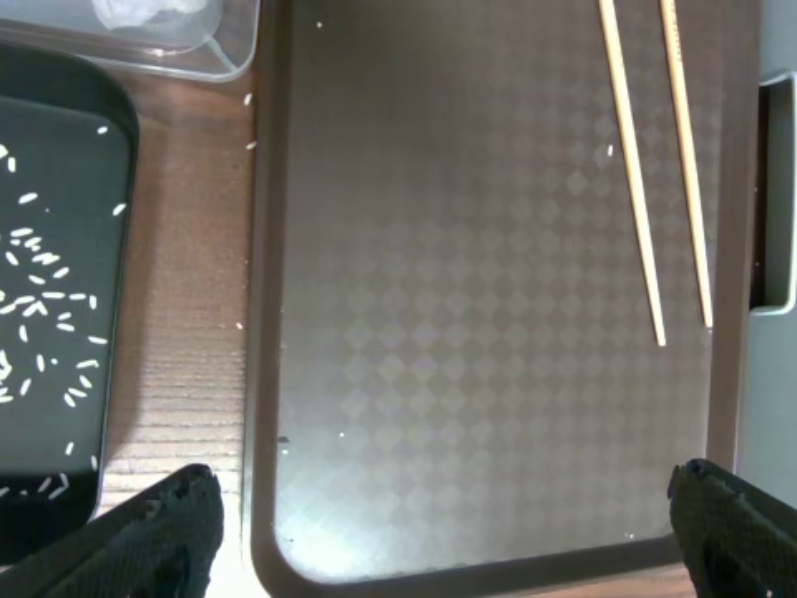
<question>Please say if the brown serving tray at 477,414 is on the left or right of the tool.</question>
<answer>right</answer>
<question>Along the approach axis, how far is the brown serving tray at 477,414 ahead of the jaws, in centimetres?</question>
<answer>16.8cm</answer>
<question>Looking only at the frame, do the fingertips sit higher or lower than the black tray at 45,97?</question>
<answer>lower</answer>
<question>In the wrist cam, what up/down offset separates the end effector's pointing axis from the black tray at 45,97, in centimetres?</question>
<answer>up by 5.0cm</answer>
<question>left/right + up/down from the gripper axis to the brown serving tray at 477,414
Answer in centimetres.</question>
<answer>right by 1.9cm / down by 11.5cm</answer>
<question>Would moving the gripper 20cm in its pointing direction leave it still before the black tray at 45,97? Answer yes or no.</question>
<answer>no</answer>
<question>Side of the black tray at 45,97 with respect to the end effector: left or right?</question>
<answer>left</answer>
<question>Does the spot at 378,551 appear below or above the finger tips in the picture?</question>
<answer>below</answer>
